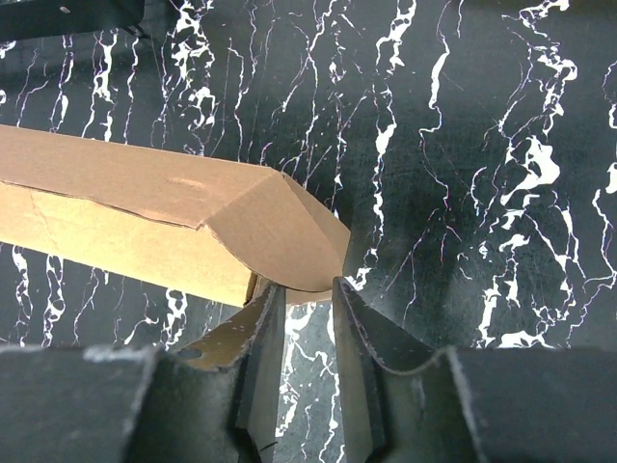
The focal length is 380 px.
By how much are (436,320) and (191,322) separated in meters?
0.232

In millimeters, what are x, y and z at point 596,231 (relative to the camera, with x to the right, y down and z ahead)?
(215, -3, 283)

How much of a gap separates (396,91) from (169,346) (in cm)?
32.7

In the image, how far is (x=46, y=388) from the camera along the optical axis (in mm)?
32

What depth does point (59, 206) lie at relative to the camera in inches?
6.71

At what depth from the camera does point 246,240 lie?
0.141 metres

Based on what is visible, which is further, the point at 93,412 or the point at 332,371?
the point at 332,371

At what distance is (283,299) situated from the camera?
0.469 ft

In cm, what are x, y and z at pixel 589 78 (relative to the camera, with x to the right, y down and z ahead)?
(21.5, -12.2, 28.9)

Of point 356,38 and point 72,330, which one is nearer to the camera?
point 356,38

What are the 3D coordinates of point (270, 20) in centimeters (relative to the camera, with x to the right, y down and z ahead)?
(-4.1, -21.0, 36.5)

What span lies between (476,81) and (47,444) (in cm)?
35.4

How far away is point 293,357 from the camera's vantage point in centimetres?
34.3

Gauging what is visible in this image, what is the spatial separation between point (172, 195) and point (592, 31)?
1.110 feet

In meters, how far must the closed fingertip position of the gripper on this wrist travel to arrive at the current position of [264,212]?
0.034

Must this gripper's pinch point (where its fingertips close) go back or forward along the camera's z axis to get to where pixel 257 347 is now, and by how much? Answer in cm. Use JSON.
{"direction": "back", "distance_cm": 6.8}

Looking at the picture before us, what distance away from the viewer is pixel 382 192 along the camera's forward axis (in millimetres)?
329

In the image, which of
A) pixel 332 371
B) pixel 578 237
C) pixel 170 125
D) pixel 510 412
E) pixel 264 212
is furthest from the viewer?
pixel 170 125

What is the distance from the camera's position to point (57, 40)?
17.28 inches

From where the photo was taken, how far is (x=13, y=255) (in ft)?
1.453

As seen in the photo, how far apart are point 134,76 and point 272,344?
40.6 centimetres

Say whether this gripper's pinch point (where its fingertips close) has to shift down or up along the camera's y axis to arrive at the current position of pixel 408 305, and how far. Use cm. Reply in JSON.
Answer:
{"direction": "down", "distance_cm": 3.9}

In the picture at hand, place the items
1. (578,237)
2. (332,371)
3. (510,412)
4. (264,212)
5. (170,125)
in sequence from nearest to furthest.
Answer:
1. (510,412)
2. (264,212)
3. (578,237)
4. (332,371)
5. (170,125)

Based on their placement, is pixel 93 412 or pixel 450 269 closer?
pixel 93 412

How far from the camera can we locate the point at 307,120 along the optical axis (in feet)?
1.150

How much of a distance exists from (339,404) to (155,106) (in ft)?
1.144

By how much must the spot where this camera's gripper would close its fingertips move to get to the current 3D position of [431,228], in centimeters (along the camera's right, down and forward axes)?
(10.1, -2.6, 16.7)
